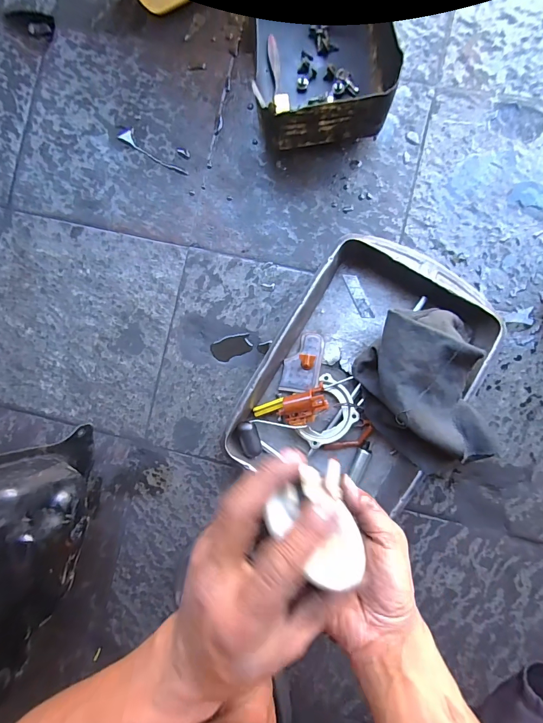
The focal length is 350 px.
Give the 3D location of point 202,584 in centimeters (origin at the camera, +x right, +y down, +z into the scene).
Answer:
(-3.9, 12.6, 19.8)

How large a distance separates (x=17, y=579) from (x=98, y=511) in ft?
0.518

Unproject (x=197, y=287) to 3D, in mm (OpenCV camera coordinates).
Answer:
(-109, -109, 515)

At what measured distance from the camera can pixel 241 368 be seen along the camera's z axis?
0.508 metres

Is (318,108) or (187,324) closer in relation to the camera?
(318,108)

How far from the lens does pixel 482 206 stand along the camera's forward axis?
486 millimetres

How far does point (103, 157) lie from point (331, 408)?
0.505m

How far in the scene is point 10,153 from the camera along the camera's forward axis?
0.540m

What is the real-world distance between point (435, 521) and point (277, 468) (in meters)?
0.386

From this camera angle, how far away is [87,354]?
1.711 ft

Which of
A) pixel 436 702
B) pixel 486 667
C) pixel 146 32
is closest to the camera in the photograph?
pixel 436 702

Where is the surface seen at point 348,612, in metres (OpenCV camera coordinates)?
(0.059, 0.191, 0.265)

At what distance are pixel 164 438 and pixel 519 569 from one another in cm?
51.7

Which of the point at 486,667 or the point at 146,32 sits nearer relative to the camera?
the point at 486,667

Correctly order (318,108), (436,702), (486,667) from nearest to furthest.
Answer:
(436,702) < (318,108) < (486,667)

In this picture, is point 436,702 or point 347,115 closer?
point 436,702

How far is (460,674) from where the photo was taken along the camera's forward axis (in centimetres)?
46.8

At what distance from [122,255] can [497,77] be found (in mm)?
594

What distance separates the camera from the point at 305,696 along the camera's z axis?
1.590 feet

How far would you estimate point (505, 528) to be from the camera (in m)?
0.470

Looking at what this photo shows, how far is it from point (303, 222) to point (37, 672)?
0.747 m

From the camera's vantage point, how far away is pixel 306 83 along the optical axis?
50.4 centimetres

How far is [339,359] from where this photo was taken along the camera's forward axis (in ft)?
1.604
